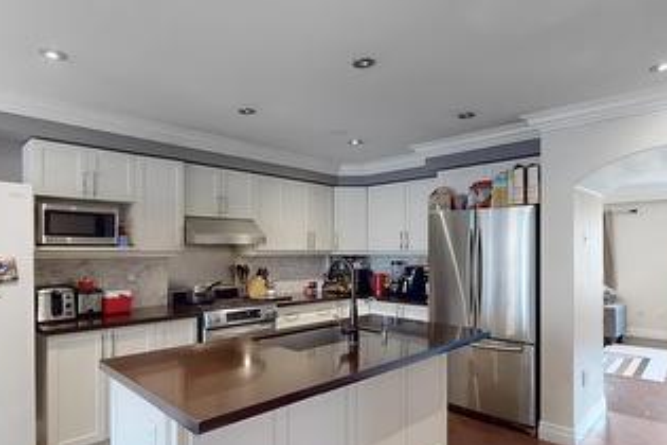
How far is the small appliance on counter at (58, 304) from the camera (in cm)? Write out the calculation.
Opposite edges: (36, 304), (76, 304)
True size ≈ 29.2 cm
Size in pixels = 76 - 36 = 40 px
Focal length ≈ 430 px
Depth = focal length * true size / size in pixels = 430 * 29.2 / 40 = 313.9 cm
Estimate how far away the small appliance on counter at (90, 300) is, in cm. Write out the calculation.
Opposite edges: (88, 277), (90, 317)
True size ≈ 31.6 cm
Size in pixels = sqrt((90 - 88)^2 + (317 - 277)^2) = 40 px
Depth = focal length * true size / size in pixels = 430 * 31.6 / 40 = 339.7 cm
